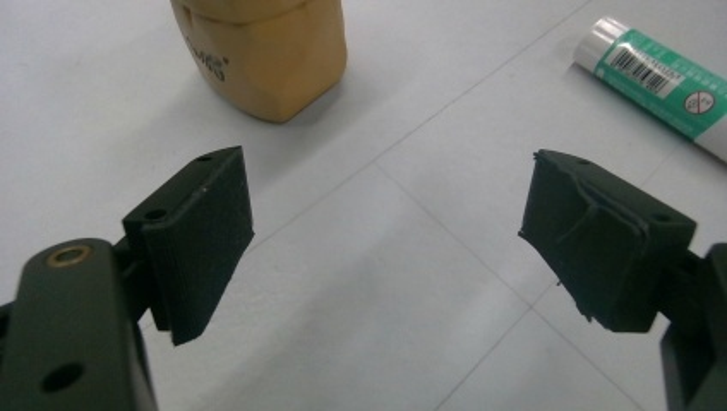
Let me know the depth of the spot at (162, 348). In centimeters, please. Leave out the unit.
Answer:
13.9
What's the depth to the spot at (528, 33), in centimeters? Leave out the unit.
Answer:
21.6
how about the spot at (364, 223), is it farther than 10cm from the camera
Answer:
Yes.
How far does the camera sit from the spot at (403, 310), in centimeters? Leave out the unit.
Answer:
14.4
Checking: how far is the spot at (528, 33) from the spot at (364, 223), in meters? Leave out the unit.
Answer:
0.155
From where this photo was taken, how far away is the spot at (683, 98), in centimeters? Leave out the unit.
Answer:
16.6
